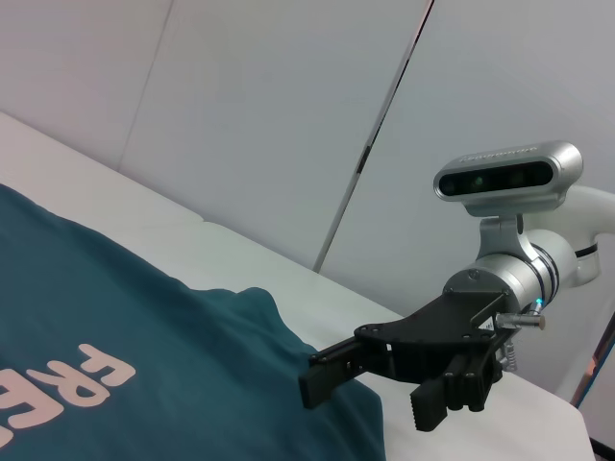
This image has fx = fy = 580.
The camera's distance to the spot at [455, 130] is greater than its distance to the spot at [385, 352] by 42.4 cm.
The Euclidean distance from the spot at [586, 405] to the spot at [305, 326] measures 42.7 cm.
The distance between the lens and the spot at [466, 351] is 33.6 cm.
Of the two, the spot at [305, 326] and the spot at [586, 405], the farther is the spot at [586, 405].
